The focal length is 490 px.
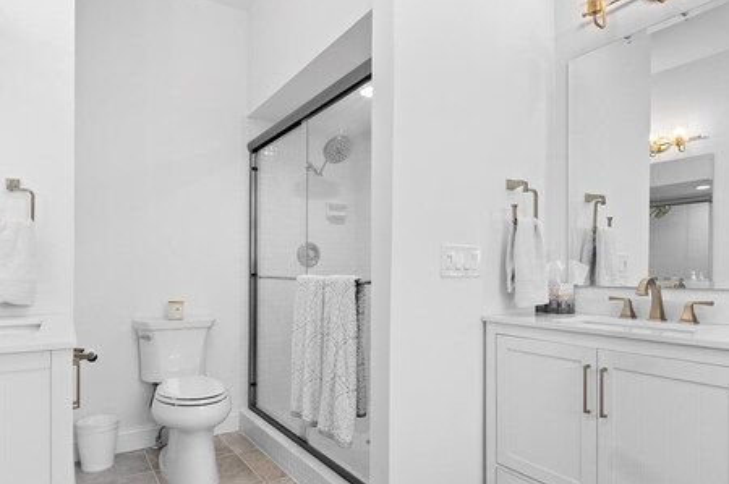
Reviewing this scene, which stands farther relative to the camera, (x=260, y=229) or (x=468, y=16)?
(x=260, y=229)

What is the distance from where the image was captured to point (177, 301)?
9.51 ft

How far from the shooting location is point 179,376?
276cm

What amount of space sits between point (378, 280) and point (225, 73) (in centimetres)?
213

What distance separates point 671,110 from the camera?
1.96 metres

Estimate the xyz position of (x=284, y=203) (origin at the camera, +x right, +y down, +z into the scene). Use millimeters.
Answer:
(-486, -230, 2958)

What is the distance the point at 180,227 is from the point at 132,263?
0.36 m

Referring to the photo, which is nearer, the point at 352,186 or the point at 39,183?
the point at 39,183

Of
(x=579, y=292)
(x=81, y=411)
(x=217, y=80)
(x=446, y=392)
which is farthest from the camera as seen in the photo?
(x=217, y=80)

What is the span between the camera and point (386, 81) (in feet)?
5.92

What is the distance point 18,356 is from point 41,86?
1.28 m

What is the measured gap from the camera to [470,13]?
2.03 m

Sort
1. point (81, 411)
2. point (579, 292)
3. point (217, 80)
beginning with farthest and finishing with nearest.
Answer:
point (217, 80) > point (81, 411) > point (579, 292)

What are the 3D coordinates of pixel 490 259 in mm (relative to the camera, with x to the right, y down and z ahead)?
(514, 76, 2037)

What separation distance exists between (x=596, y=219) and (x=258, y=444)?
2183 millimetres

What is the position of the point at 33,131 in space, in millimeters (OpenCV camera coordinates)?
(-1293, -427, 1895)

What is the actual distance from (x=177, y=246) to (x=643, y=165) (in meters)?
2.51

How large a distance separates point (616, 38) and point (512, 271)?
42.8 inches

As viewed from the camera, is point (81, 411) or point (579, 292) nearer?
point (579, 292)

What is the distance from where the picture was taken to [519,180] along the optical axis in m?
2.17

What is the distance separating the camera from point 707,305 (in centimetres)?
180

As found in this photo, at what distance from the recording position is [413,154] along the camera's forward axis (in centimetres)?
181

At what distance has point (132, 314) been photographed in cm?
283
